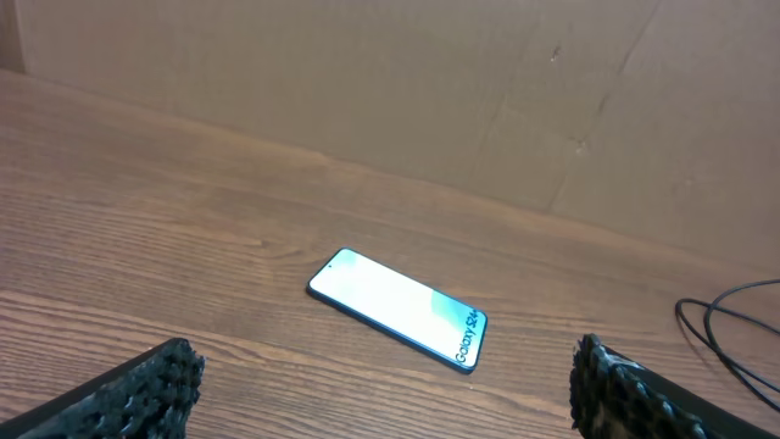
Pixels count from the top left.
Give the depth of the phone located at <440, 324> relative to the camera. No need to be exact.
The phone located at <440, 324> is at a depth of 345 millimetres.

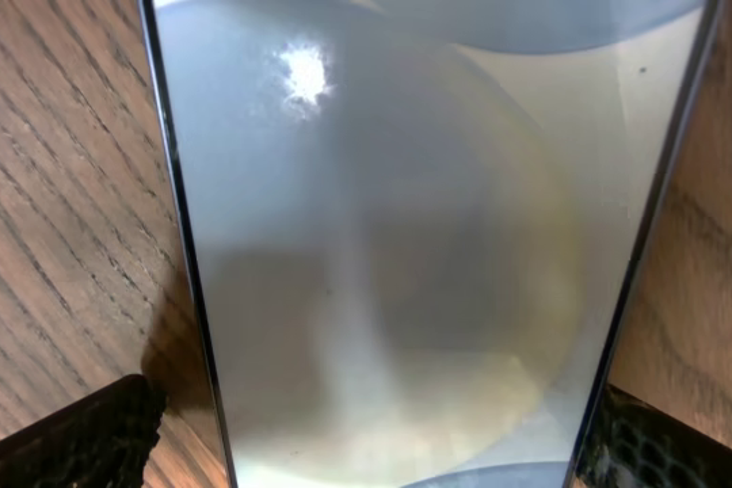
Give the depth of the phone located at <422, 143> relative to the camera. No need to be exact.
The phone located at <422, 143> is at a depth of 73 millimetres.

